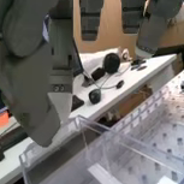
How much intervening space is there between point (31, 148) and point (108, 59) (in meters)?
0.884

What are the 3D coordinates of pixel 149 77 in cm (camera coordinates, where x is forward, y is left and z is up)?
(81.1, -27.7, 5.2)

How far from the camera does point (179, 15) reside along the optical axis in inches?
114.53

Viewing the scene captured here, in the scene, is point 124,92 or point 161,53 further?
point 161,53

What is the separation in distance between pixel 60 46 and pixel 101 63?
3.495 ft

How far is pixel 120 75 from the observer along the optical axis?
3.261 feet

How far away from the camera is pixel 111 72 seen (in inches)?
43.19

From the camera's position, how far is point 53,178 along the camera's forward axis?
0.268 metres

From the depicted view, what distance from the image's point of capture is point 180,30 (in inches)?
113.88

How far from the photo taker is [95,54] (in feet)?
3.793

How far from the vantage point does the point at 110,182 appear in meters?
0.231

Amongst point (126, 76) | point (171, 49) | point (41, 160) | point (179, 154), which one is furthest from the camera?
point (171, 49)

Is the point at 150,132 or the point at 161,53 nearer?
the point at 150,132

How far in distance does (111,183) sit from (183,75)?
1.097 feet

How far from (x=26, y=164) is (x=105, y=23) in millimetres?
3034

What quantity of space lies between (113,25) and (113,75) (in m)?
2.337

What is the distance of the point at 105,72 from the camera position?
1120 millimetres

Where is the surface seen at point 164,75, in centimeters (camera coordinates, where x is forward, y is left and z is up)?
(89.7, -38.2, 6.7)

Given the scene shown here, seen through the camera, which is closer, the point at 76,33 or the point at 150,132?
the point at 150,132

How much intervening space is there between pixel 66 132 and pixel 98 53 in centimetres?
94.7

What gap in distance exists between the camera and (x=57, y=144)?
0.882ft

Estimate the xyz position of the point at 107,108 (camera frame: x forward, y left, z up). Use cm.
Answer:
(68.8, -6.4, -5.3)

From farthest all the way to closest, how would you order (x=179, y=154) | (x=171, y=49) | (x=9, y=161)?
(x=171, y=49) → (x=9, y=161) → (x=179, y=154)
